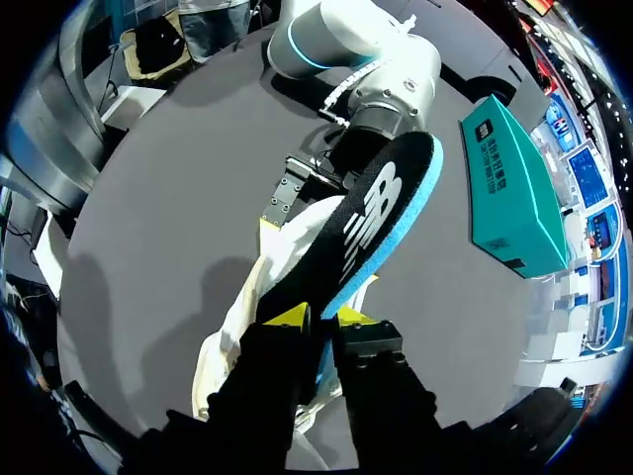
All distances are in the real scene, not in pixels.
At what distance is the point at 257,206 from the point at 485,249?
0.399 metres

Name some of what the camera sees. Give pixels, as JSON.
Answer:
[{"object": "insole", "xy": [372, 218]}]

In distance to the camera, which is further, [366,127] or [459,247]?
[459,247]

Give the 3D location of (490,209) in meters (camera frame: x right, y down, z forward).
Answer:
(0.296, -0.033, 0.280)

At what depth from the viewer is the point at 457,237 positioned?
0.974 feet

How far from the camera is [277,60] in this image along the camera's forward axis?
22.9cm

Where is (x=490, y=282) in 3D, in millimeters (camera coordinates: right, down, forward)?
(321, 103, 293)

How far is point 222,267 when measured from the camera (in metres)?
0.201

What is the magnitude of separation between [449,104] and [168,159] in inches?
27.30

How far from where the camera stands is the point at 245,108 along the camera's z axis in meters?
0.267

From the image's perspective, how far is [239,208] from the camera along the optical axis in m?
0.224

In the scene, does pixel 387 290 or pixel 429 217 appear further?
pixel 429 217

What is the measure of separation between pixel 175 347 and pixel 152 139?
284mm

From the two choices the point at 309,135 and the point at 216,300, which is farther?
the point at 309,135

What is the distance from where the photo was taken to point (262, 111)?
27.2 cm

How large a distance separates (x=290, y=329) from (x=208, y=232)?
173 millimetres

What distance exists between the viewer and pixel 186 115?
239mm

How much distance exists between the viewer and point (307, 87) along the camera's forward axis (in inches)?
12.28
